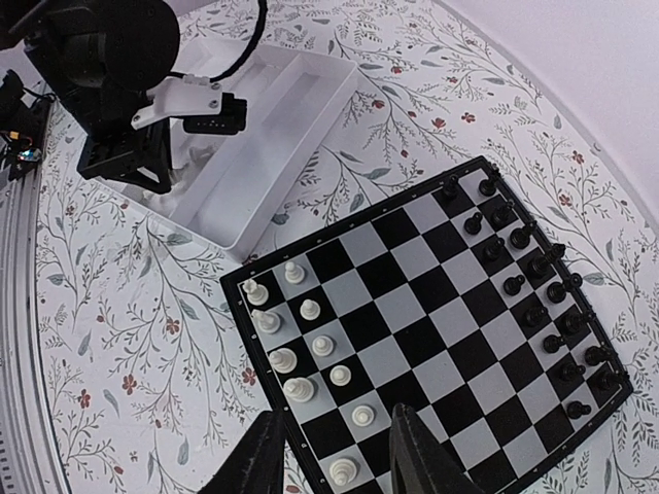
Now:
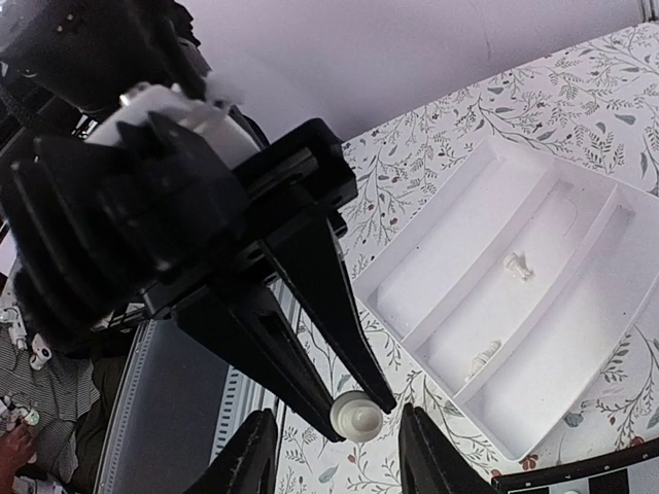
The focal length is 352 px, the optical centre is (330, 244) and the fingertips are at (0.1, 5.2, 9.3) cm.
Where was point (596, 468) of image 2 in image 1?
[310, 244]
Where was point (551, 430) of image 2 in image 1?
[262, 231]
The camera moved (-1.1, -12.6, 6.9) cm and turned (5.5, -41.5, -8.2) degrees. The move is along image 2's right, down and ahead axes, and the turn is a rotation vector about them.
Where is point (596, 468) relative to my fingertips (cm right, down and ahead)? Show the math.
Same point in image 1: (310, 244)
Lens distortion: too large to triangulate
Depth: about 17.0 cm
Right of the camera: about 19.6 cm
Down from the camera: about 16.6 cm
Offset = (right, down, depth) - fingertips = (19.6, 16.6, 17.0) - (0.1, 5.2, 9.3) = (19.5, 11.4, 7.7) cm
Between the fingers? no
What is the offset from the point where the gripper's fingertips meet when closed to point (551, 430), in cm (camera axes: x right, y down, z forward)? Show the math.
Same point in image 1: (262, 231)
Lens distortion: too large to triangulate
Depth: about 22.1 cm
Right of the camera: about 18.1 cm
Down from the camera: about 15.3 cm
Offset = (right, down, depth) - fingertips = (18.1, 15.3, 22.1) - (0.1, 5.2, 9.3) = (18.0, 10.1, 12.8) cm
Between the fingers? no
